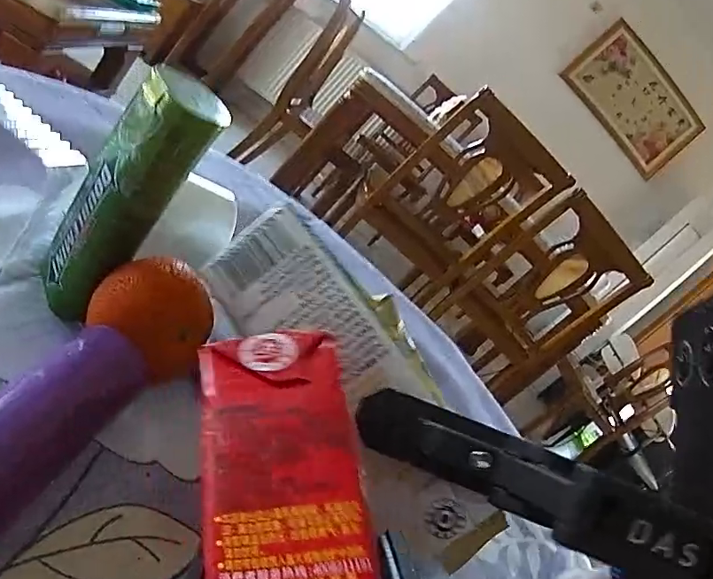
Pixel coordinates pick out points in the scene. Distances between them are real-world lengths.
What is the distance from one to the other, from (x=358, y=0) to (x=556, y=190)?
7.732 ft

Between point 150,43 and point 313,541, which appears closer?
point 313,541

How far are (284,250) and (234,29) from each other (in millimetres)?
3465

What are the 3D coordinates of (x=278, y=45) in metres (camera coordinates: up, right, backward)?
(1.603, -0.453, -3.278)

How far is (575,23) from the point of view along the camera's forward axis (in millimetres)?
3197

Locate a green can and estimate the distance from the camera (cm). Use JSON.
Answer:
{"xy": [128, 196], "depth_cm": 14.8}

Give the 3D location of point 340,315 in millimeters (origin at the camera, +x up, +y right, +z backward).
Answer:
(-8, -5, -168)

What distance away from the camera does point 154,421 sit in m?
0.152

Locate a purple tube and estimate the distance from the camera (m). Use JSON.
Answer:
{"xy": [31, 435], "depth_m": 0.100}

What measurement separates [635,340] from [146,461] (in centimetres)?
407.7

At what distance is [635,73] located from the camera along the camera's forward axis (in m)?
3.237

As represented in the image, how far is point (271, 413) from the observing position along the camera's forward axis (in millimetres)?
107

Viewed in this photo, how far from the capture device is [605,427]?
2.601 m

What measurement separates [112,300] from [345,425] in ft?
0.262

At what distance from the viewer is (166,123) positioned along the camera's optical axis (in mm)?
141

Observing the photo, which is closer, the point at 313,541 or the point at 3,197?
the point at 313,541

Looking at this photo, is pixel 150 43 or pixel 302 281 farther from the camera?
pixel 150 43

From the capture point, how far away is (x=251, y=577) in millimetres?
83

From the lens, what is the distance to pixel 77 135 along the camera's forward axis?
0.235m

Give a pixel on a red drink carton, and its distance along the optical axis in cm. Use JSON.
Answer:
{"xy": [282, 461], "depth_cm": 9.9}
